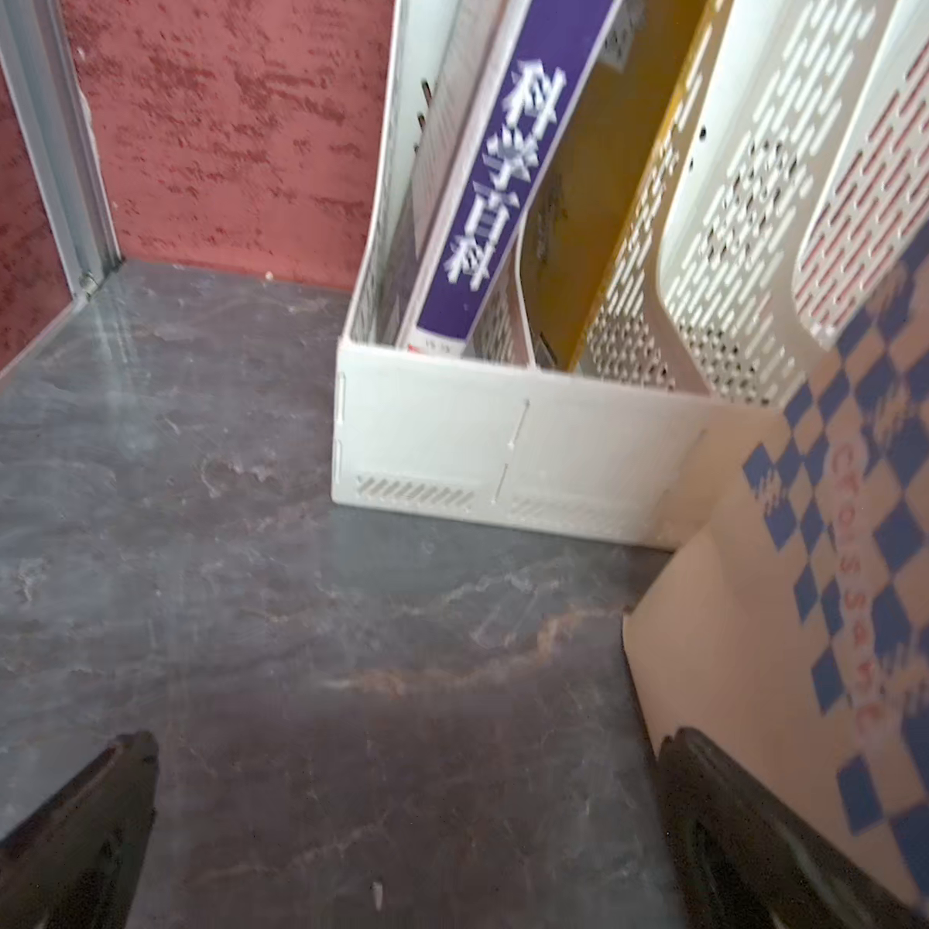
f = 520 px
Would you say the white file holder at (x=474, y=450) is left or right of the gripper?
Right

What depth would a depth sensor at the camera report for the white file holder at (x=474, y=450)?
About 243 mm

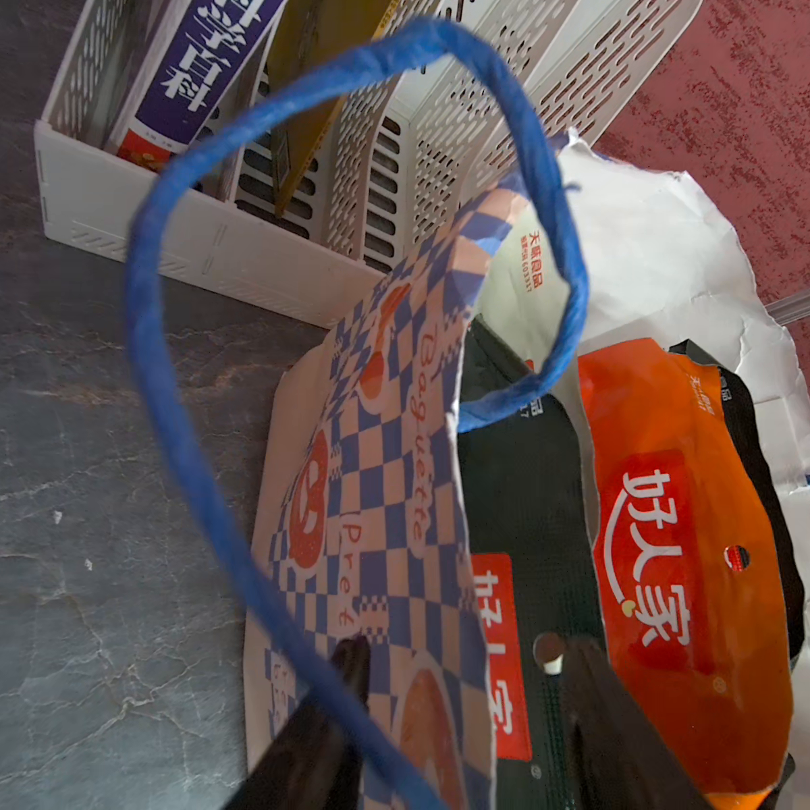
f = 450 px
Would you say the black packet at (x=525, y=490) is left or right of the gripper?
Right

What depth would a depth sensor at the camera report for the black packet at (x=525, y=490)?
About 127 mm

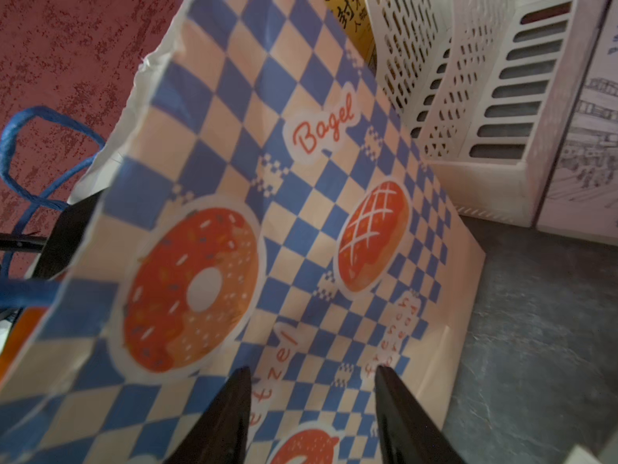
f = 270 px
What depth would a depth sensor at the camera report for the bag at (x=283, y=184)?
About 92 mm

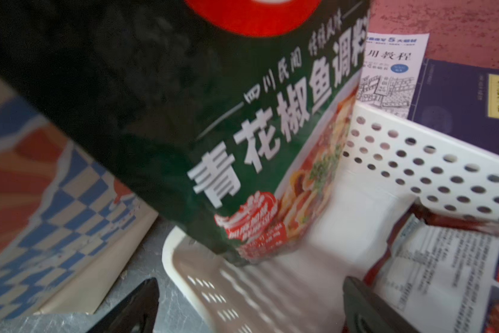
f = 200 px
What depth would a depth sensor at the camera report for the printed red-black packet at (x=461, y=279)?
About 144 mm

